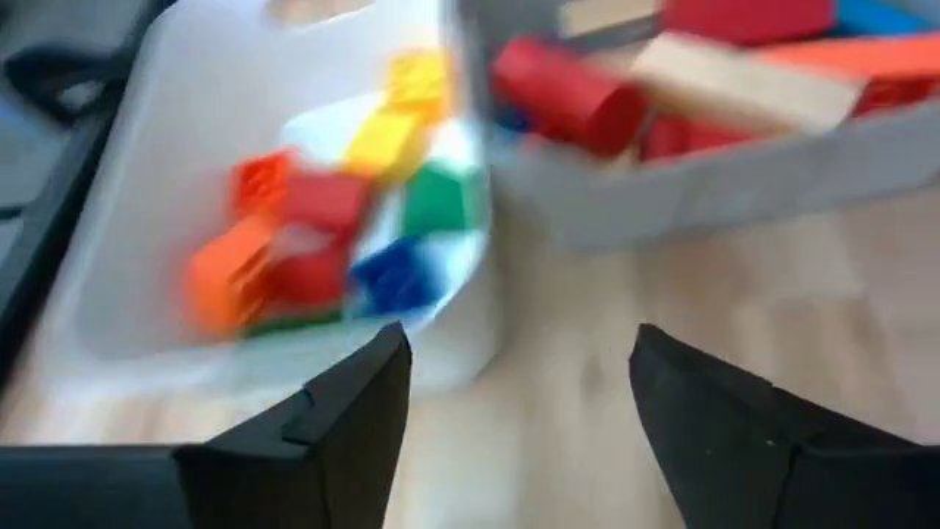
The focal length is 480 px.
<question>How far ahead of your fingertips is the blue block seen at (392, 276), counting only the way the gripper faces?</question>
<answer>8.1 centimeters</answer>
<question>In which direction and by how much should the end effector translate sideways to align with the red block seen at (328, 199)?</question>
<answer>left by 7.9 centimeters</answer>
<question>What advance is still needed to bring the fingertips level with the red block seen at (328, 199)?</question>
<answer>12.2 centimeters</answer>
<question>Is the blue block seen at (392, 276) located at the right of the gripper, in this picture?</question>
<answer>no</answer>
